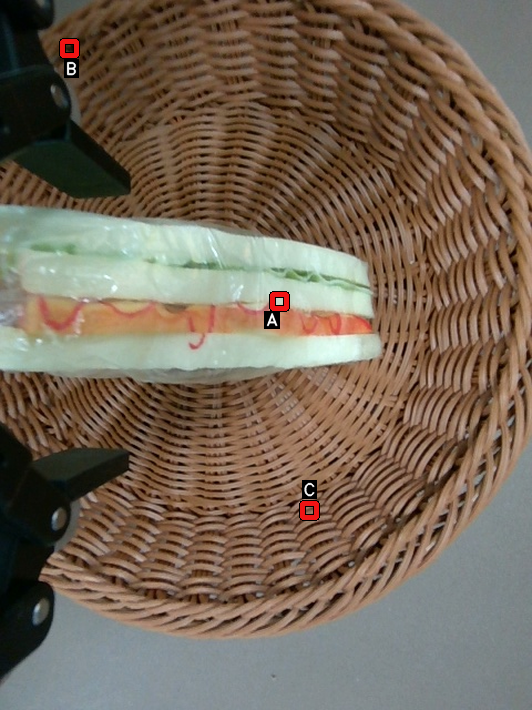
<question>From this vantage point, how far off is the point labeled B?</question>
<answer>around 8.2 inches</answer>
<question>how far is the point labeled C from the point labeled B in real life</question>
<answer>around 9.9 inches</answer>
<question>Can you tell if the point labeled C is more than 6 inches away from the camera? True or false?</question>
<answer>true</answer>
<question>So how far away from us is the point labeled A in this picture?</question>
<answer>around 6.1 inches</answer>
